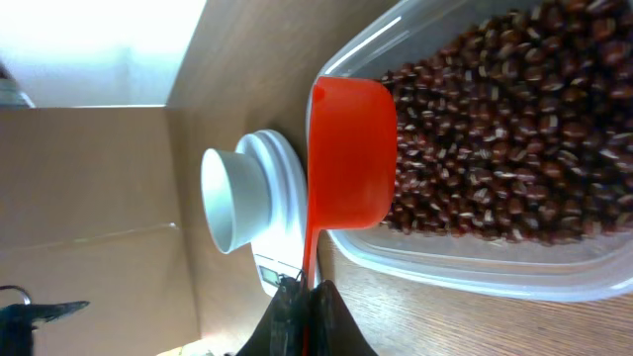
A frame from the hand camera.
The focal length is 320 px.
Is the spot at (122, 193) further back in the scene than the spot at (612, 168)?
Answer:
Yes.
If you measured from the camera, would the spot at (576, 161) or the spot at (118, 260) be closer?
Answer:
The spot at (576, 161).
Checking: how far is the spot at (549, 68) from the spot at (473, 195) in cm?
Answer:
Roughly 5.7 cm.
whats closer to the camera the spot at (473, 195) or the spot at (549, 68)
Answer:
The spot at (549, 68).
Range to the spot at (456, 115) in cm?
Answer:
Roughly 14.7 cm.
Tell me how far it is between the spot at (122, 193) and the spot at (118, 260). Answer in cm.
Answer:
Roughly 21.4 cm.
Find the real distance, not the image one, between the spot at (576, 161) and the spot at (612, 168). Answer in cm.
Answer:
Roughly 1.0 cm.
